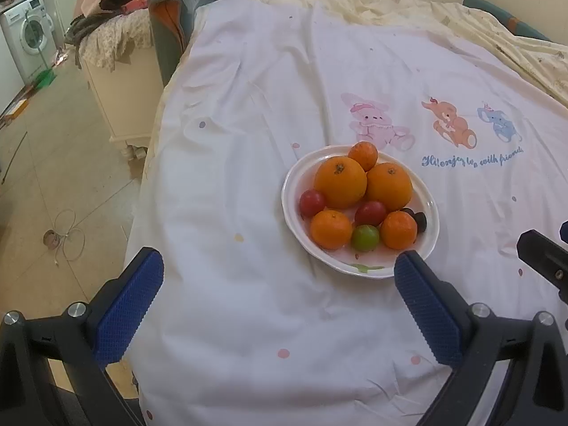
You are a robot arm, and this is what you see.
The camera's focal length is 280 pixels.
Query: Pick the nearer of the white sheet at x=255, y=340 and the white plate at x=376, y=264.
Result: white sheet
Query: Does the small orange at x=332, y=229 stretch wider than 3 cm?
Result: yes
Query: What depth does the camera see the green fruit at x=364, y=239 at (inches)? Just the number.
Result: 11.2
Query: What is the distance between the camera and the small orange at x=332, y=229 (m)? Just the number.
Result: 0.277
